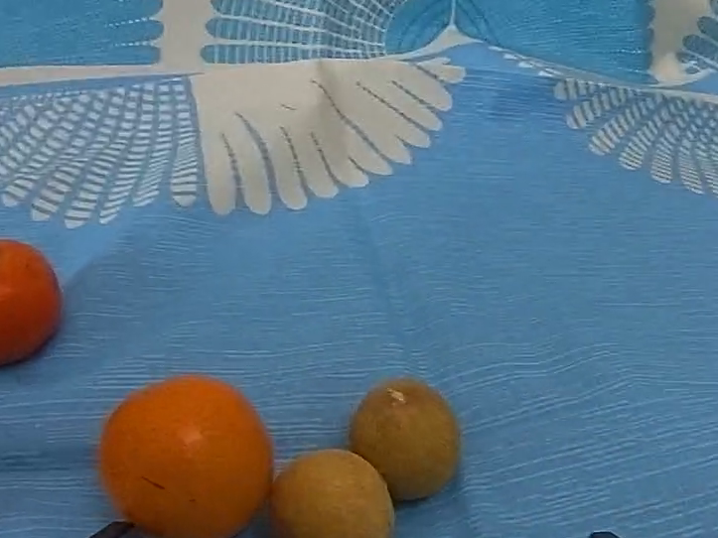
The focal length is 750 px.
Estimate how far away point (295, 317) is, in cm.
21.0
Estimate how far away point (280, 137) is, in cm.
27.9
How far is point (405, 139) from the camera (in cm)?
29.6
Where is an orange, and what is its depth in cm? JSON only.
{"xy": [186, 453], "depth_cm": 14.0}
